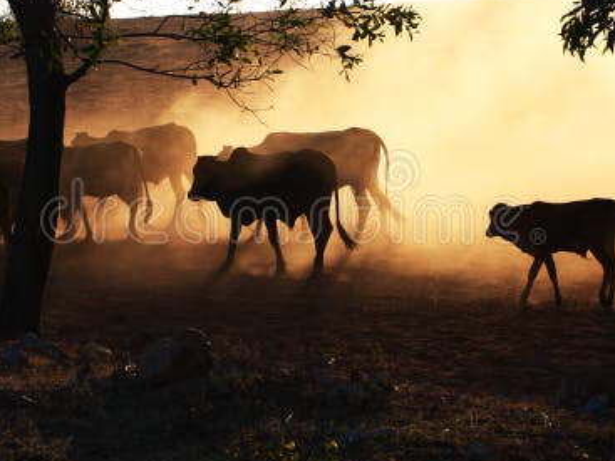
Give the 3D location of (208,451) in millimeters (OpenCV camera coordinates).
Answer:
(-711, 1588, 9506)

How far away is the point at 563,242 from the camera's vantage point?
17.8 metres

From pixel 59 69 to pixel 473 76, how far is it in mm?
52879

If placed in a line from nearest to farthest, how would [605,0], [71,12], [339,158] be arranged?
[605,0], [71,12], [339,158]

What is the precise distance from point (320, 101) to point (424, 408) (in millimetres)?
46030

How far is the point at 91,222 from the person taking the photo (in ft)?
96.6

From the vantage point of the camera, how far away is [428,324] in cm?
1637

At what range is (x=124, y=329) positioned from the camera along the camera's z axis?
16.3 m

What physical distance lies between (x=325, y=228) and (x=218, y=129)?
2750cm

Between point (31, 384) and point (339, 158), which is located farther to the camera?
point (339, 158)

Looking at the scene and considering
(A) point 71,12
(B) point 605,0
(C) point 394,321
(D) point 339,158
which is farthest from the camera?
(D) point 339,158

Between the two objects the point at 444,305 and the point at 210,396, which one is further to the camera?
the point at 444,305

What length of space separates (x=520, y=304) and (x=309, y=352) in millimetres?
4327

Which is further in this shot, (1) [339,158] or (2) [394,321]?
(1) [339,158]

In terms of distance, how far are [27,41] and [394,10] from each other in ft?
11.8

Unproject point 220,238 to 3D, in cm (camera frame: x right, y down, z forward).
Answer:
(-176, 17, 2653)

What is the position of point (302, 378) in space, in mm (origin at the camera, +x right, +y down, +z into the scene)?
(-45, 1311, 11765)

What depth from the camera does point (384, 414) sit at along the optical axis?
10785 millimetres

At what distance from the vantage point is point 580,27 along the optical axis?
35.1ft

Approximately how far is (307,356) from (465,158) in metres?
30.2

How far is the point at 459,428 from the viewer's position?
1026 centimetres

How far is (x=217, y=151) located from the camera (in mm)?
43823

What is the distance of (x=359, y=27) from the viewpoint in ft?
42.8
